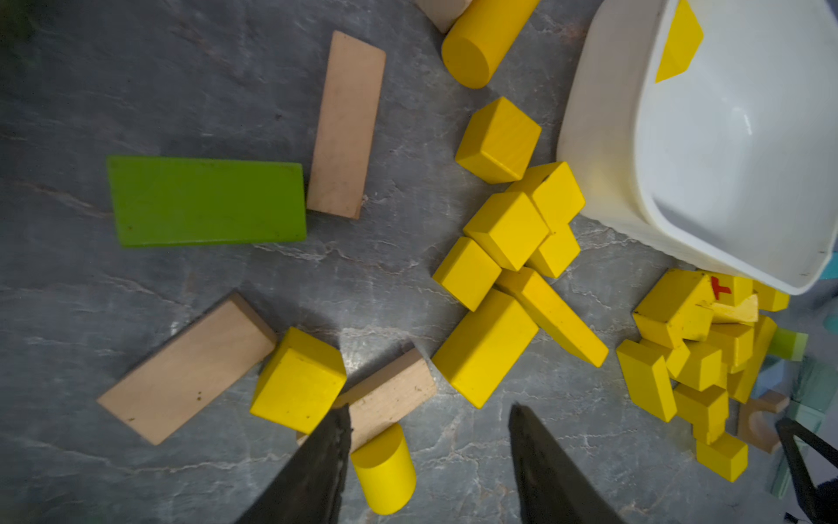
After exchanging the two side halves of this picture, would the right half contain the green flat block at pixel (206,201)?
yes
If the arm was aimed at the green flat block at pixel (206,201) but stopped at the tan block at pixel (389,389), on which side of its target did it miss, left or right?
right
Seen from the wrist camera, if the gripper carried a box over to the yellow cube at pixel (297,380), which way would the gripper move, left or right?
left
